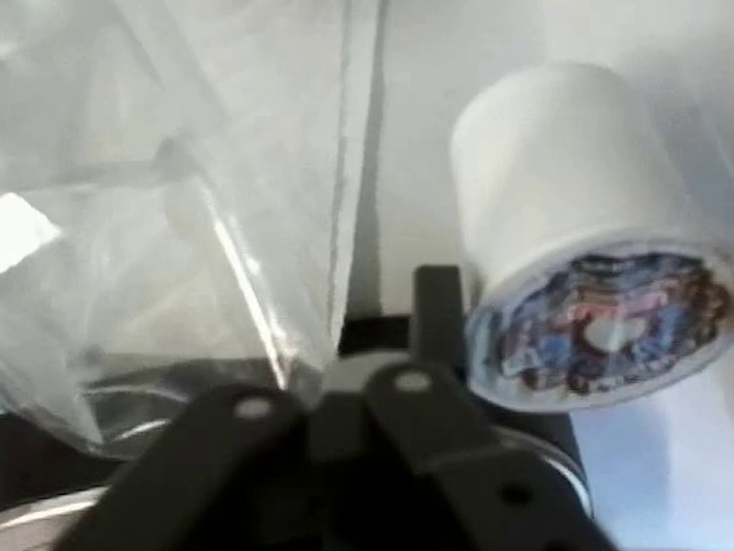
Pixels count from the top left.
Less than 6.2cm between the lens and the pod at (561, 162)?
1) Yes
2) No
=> 2)
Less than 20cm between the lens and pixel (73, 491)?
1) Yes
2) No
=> 2)
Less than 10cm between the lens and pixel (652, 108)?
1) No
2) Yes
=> 1)
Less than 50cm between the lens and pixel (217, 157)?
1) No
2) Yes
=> 2)
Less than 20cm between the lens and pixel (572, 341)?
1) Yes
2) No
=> 1)
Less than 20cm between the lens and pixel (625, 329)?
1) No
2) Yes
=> 2)
